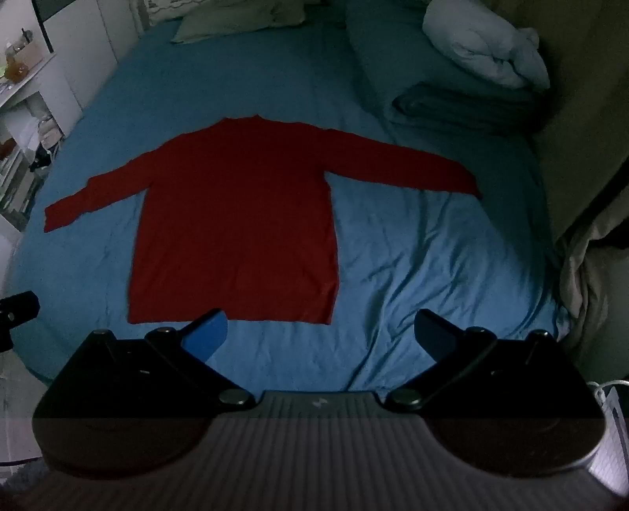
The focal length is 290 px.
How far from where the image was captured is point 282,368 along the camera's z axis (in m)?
0.576

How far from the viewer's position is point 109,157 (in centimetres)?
72.4

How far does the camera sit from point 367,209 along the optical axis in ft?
2.445

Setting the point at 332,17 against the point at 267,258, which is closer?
the point at 267,258

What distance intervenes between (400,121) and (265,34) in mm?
837

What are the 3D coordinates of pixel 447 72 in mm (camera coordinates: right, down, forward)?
(366, -531, 692)

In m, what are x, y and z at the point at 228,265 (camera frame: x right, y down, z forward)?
(-0.209, 0.024, 0.637)

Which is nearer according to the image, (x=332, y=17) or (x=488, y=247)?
(x=488, y=247)

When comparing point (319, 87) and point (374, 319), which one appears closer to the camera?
point (374, 319)

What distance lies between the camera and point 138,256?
59.9cm

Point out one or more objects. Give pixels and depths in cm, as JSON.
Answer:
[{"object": "folded blue blanket", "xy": [451, 105], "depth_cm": 77.1}]

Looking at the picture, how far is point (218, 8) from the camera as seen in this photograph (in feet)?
3.504

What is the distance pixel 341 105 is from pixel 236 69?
460 millimetres

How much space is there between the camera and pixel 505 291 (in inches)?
26.46

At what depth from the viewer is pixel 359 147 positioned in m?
0.817

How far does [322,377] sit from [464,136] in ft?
2.795

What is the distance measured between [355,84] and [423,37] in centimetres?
31.0

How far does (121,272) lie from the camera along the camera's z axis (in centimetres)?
57.5
